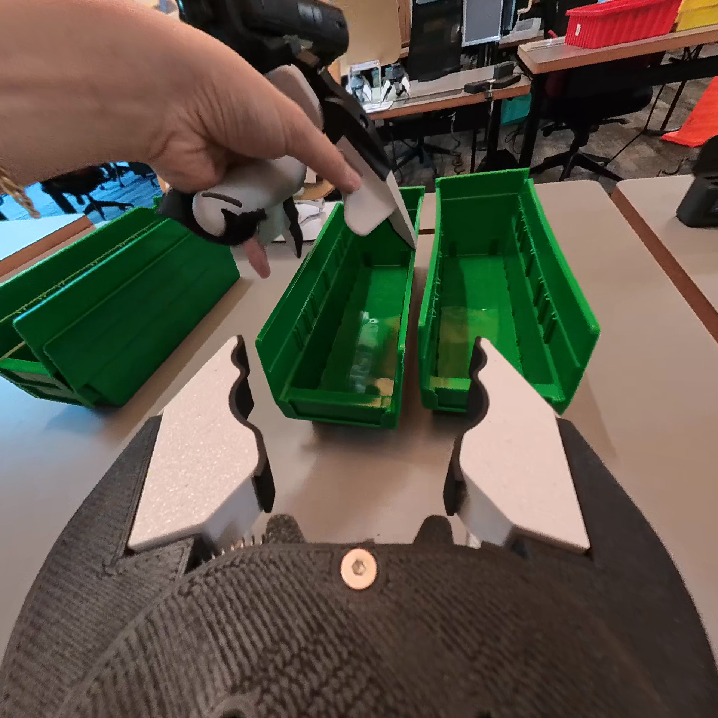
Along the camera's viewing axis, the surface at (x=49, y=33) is 0.112 meters out.
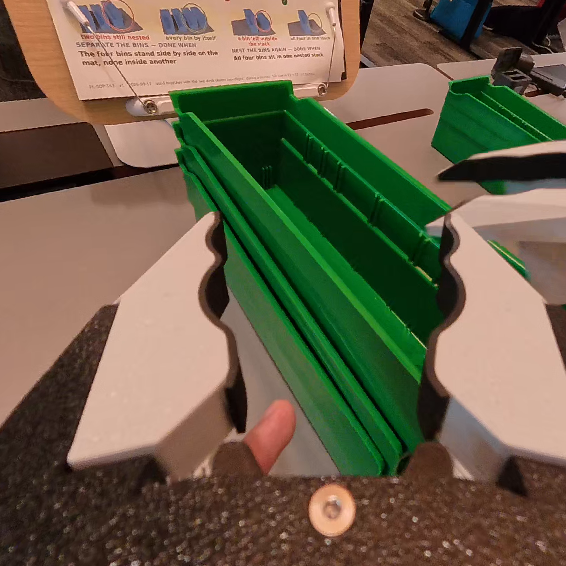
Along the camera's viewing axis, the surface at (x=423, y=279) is 0.242 meters out.
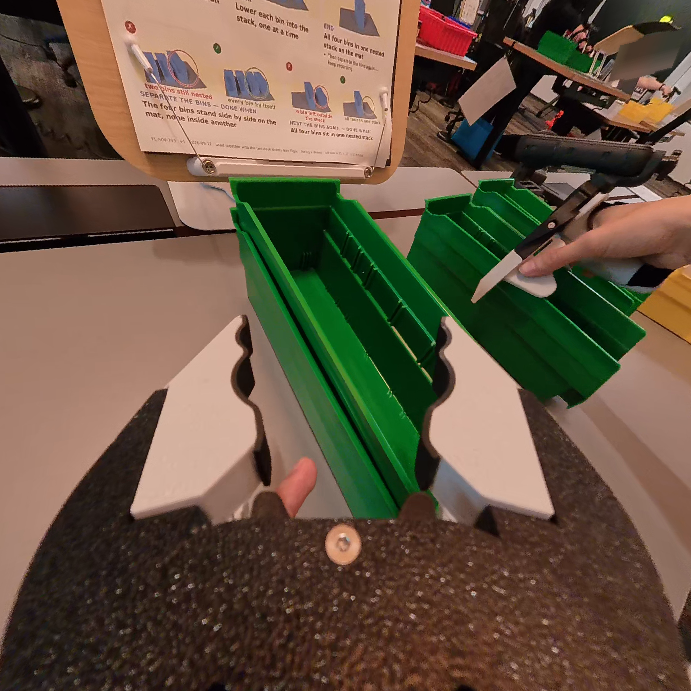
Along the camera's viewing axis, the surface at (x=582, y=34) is 2.469 meters out.
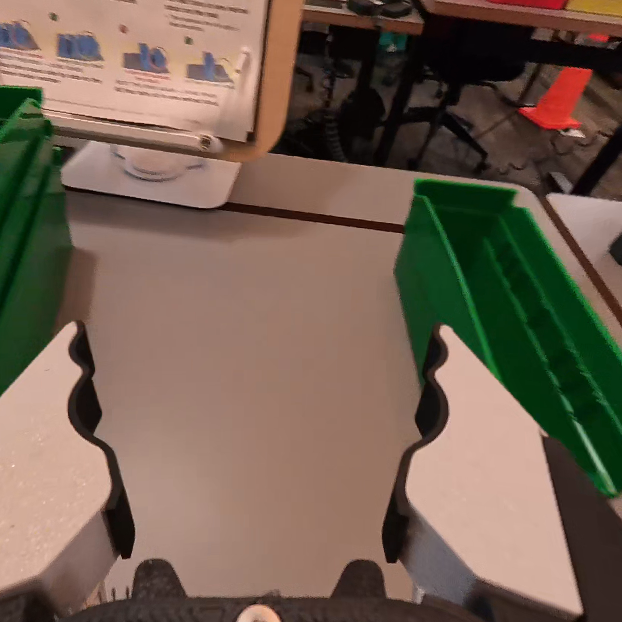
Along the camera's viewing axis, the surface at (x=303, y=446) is 0.312 meters out.
